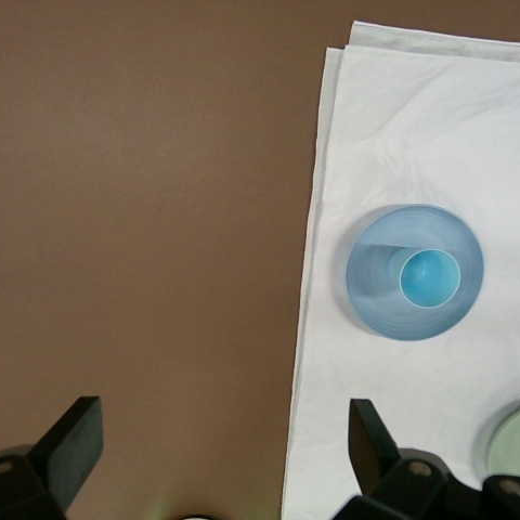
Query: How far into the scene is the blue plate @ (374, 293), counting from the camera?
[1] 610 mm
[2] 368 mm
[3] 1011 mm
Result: [1]
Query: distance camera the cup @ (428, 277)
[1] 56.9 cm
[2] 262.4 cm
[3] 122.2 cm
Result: [1]
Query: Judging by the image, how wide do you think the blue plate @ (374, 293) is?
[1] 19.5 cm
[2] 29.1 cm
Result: [1]
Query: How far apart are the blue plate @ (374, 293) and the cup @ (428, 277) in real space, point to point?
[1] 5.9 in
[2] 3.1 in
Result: [2]
